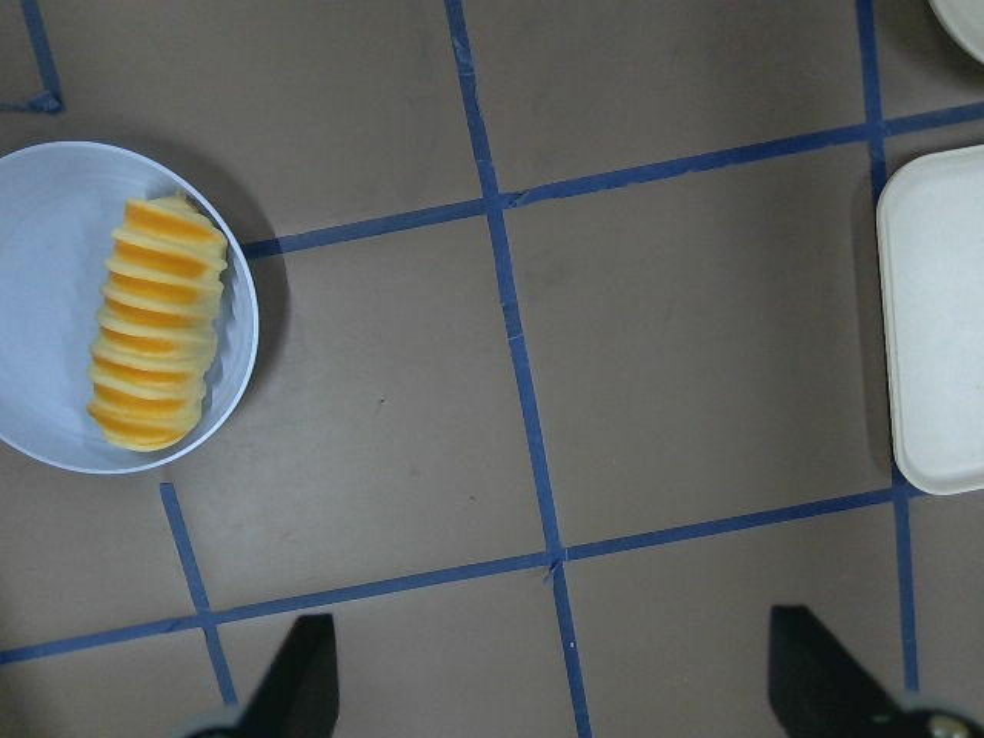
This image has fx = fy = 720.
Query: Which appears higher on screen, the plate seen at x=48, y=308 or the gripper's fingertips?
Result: The plate seen at x=48, y=308 is higher in the image.
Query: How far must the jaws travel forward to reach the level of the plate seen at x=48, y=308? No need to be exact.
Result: Roughly 0.30 meters ahead of the tips.
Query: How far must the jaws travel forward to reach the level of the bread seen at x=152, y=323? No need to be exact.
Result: Roughly 0.26 meters ahead of the tips.
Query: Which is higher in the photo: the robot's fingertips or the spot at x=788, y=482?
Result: The spot at x=788, y=482 is higher in the photo.
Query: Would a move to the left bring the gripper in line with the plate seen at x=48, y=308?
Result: yes
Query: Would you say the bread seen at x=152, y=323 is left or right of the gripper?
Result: Confirmed: left.
